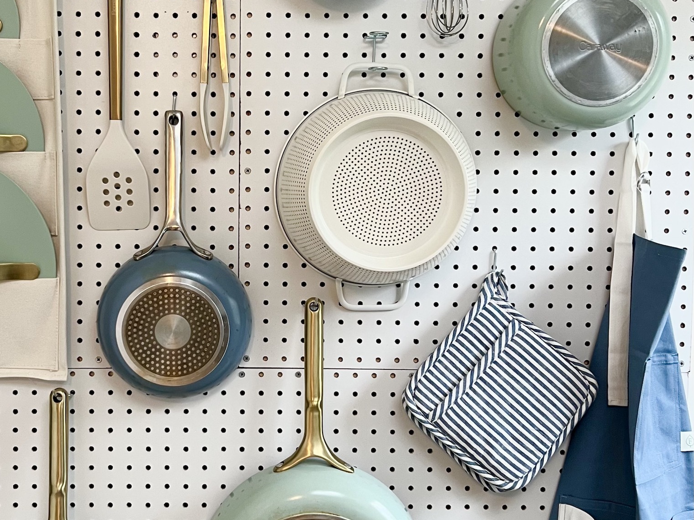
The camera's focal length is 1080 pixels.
the white slotted spatula near (117, 150) camera distance = 1.45 meters
the white colander z distance from camera = 1.39 meters
distance from camera to the spot at (462, 515) = 1.50 meters
real distance the dark blue frying pan near (173, 305) to the white colander near (375, 186) = 0.30 meters
the dark blue frying pan near (173, 305) z-depth = 1.41 meters
